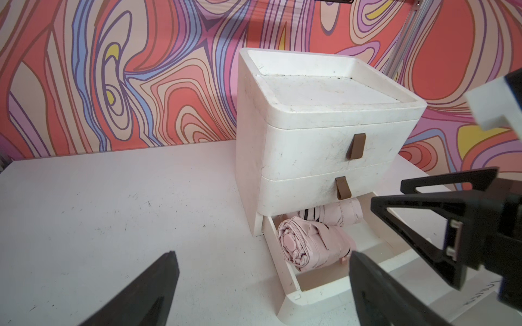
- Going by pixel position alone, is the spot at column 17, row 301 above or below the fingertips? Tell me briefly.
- In the photo, the spot at column 17, row 301 is below the fingertips.
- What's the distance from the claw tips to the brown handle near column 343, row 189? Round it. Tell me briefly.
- Close to 24 cm.
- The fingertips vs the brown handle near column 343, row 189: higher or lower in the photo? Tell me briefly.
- In the photo, the fingertips appear lower than the brown handle near column 343, row 189.
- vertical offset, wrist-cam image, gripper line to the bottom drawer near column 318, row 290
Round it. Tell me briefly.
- Roughly 15 cm down.
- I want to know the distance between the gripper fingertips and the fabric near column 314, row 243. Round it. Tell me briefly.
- Looks like 21 cm.
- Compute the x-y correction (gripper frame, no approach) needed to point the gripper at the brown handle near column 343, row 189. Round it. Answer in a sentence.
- Move the gripper 13 cm right and 8 cm down.
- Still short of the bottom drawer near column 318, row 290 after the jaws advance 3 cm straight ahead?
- yes
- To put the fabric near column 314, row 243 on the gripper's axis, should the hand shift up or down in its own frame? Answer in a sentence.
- In gripper coordinates, pointing straight at the fabric near column 314, row 243 requires the gripper to move down.
